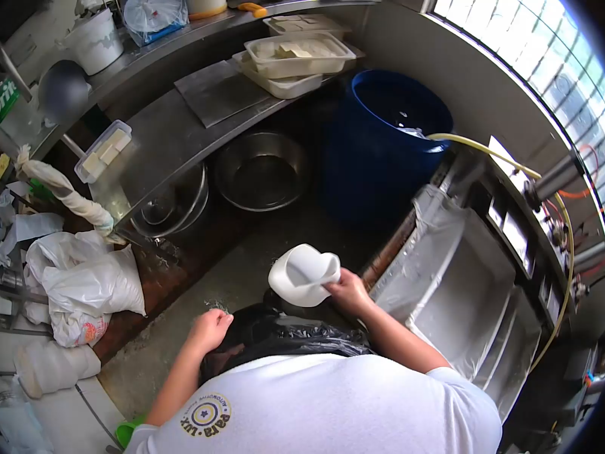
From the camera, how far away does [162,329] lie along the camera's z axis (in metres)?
1.255

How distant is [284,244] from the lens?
58.30 inches

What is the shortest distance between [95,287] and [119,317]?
0.324 metres

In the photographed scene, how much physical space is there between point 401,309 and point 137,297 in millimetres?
1383

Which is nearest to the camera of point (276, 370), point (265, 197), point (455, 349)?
point (276, 370)

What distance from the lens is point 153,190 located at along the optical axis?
2.415ft

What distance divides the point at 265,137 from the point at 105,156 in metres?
0.945

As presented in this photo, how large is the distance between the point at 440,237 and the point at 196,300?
4.560 feet

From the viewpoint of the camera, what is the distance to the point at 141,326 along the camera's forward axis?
48.36 inches

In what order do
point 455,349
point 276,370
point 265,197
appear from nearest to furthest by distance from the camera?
point 276,370
point 455,349
point 265,197

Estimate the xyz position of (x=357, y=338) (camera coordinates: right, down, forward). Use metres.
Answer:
(0.128, 0.251, 0.478)

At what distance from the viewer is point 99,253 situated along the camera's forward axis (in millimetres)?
998

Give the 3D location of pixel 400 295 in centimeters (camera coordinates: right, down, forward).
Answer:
(30.2, 20.7, 64.9)

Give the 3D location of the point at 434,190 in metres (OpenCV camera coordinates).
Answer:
(0.531, -0.146, 0.819)

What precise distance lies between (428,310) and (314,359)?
530mm

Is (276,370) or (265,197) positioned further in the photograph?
(265,197)

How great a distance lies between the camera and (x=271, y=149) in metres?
1.435

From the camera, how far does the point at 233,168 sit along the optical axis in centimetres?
145.5

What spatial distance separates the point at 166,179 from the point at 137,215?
1.446 ft

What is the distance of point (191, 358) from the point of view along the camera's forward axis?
1.273 ft

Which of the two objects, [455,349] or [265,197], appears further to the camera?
[265,197]

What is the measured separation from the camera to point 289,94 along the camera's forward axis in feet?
2.771
